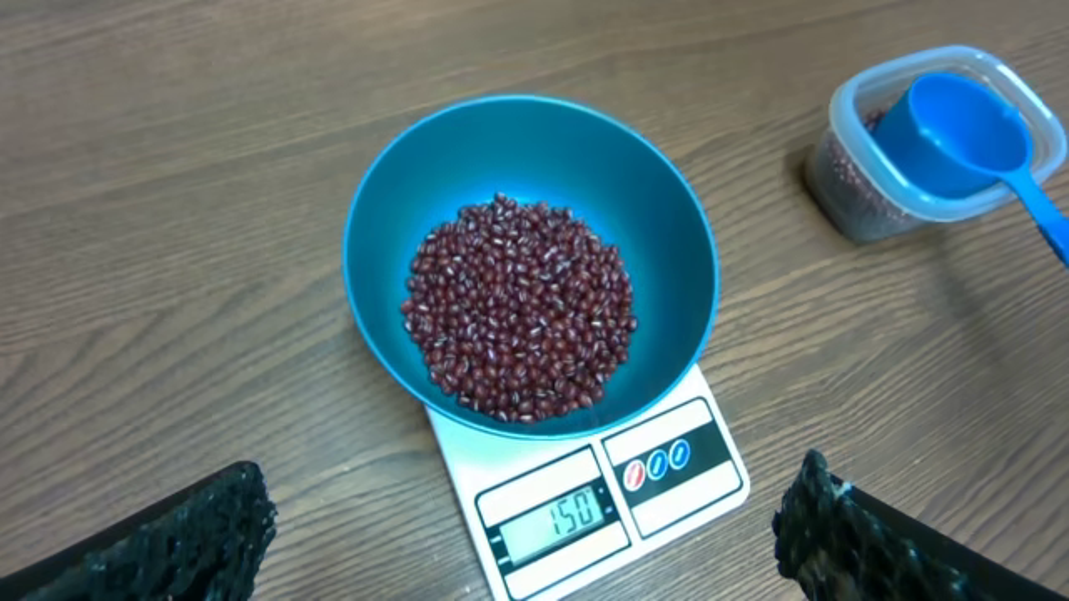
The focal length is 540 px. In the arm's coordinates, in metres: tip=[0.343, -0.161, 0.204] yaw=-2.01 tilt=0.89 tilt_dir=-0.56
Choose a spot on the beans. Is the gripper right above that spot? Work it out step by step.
Beans: at (520, 308)
Where the gripper would land: (473, 528)
Gap right in the picture ~ 0.015 m
Gap up in the picture ~ 0.102 m
Picture right, in the arm's axes = (cos(yaw), sin(yaw)) = (cos(-2.01), sin(-2.01)) = (-0.425, -0.905)
Picture up, in the arm's axes = (-sin(yaw), cos(yaw)) = (0.905, -0.425)
Move = gap right * picture right + gap up * picture up = 0.015 * (-0.425, -0.905) + 0.102 * (0.905, -0.425) = (0.086, -0.057) m
New position = tip + move = (0.343, -0.161) + (0.086, -0.057) = (0.429, -0.218) m
Distance to move = sqrt(0.086**2 + (-0.057)**2) = 0.103 m
Lined up (within 0.02 m)? 0.103 >= 0.02, so no
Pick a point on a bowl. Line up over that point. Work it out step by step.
Bowl: at (678, 266)
Where the gripper would land: (473, 528)
Gap right in the picture ~ 0.092 m
Gap up in the picture ~ 0.120 m
Picture right, in the arm's axes = (cos(yaw), sin(yaw)) = (cos(-2.01), sin(-2.01)) = (-0.425, -0.905)
Picture up, in the arm's axes = (-sin(yaw), cos(yaw)) = (0.905, -0.425)
Move = gap right * picture right + gap up * picture up = 0.092 * (-0.425, -0.905) + 0.120 * (0.905, -0.425) = (0.070, -0.134) m
New position = tip + move = (0.343, -0.161) + (0.070, -0.134) = (0.413, -0.295) m
Distance to move = sqrt(0.070**2 + (-0.134)**2) = 0.151 m
Lined up before the move (within 0.02 m)? 0.151 >= 0.02, so no
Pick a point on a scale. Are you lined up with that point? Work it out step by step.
Scale: at (670, 459)
Where the gripper would land: (473, 528)
Gap right in the picture ~ 0.105 m
Gap up in the picture ~ 0.036 m
Picture right, in the arm's axes = (cos(yaw), sin(yaw)) = (cos(-2.01), sin(-2.01)) = (-0.425, -0.905)
Picture up, in the arm's axes = (-sin(yaw), cos(yaw)) = (0.905, -0.425)
Move = gap right * picture right + gap up * picture up = 0.105 * (-0.425, -0.905) + 0.036 * (0.905, -0.425) = (-0.012, -0.110) m
New position = tip + move = (0.343, -0.161) + (-0.012, -0.110) = (0.331, -0.271) m
Distance to move = sqrt((-0.012)**2 + (-0.110)**2) = 0.111 m
Lined up (within 0.02 m)? 0.111 >= 0.02, so no
